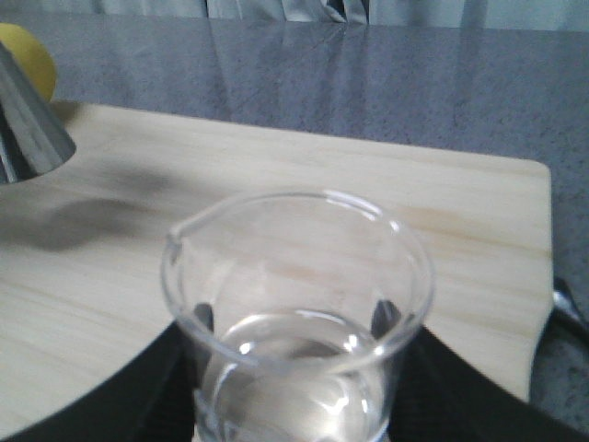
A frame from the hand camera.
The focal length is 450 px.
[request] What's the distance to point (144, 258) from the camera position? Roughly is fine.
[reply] 19 cm
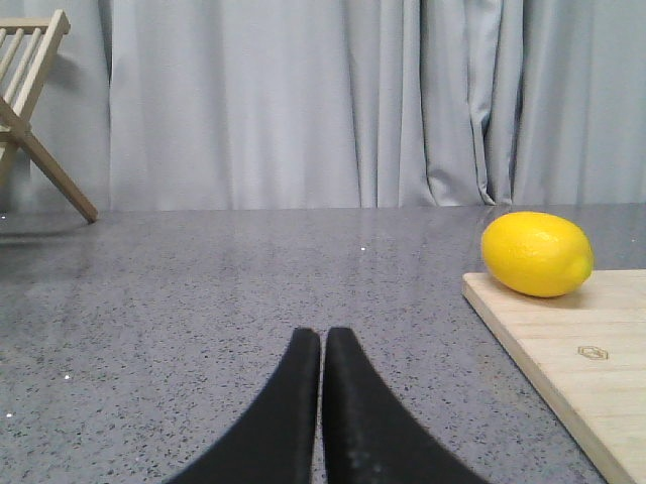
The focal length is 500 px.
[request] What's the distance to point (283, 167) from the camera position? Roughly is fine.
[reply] 76 cm
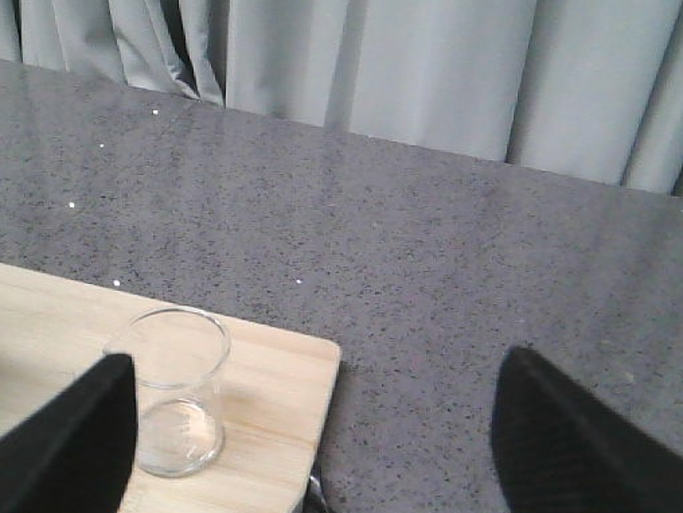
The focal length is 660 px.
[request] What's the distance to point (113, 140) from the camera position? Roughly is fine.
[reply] 59 cm
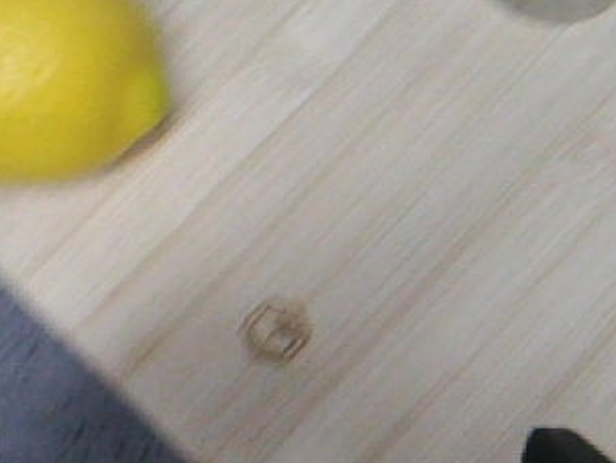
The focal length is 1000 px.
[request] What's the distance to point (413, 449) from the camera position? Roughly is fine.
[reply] 25 cm
